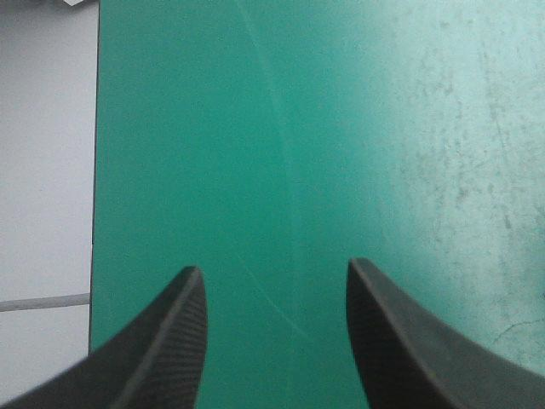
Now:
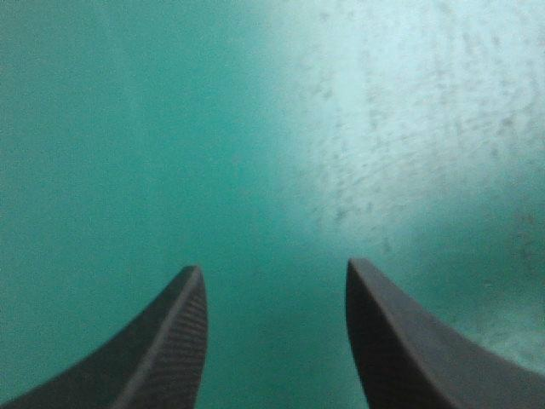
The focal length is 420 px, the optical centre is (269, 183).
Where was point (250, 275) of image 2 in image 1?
[377, 244]
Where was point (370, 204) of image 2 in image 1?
[491, 185]
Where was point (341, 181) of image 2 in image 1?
[463, 164]
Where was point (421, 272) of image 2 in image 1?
[541, 246]
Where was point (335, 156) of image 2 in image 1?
[457, 143]
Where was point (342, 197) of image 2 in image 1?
[464, 178]
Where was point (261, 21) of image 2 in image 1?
[387, 32]
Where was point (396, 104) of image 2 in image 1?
[515, 97]
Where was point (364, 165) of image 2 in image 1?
[485, 151]
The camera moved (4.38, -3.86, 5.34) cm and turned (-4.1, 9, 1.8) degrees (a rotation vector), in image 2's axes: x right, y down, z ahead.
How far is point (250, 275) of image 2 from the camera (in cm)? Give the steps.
Same point in image 1: (377, 244)
Lens distortion: small
Without the rotation = (377, 244) rotated by (4.1, -9, -1.8) degrees = (310, 210)
Parallax in y = 210 − 275 = -65 px
Pixels from centre = 210 − 183 = 27 px
Depth = (focal length × move down − pixels from centre × move ahead) / parallax = (420 × (-3.86) − 27 × 5.34) / (-65) = (-1621.2 − 144.18) / (-65) = -1765.38 / (-65) = 27.2 cm
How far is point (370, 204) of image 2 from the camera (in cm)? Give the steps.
Same point in image 1: (491, 185)
Lens distortion: small
Without the rotation = (491, 185) rotated by (4.1, -9, -1.8) degrees = (412, 150)
Parallax in y = 150 − 204 = -54 px
Pixels from centre = 150 − 183 = -33 px
Depth = (focal length × move down − pixels from centre × move ahead) / parallax = (420 × (-3.86) − (-33) × 5.34) / (-54) = (-1621.2 − (-176.22)) / (-54) = -1444.98 / (-54) = 26.8 cm
